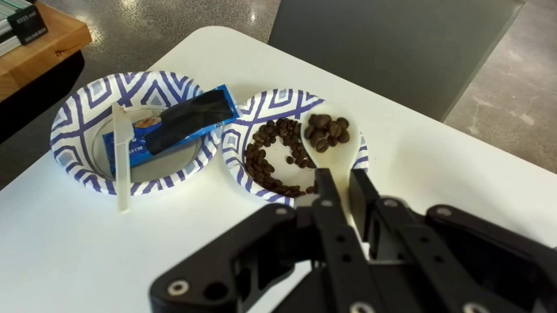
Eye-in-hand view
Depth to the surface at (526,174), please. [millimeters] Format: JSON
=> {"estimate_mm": 398}
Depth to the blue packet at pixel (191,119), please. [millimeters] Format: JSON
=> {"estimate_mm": 303}
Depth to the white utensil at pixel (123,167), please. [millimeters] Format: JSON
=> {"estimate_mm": 272}
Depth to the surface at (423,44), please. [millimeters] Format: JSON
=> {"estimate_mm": 583}
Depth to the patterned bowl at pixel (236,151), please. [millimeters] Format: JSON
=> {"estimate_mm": 310}
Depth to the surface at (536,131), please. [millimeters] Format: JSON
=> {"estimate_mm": 1662}
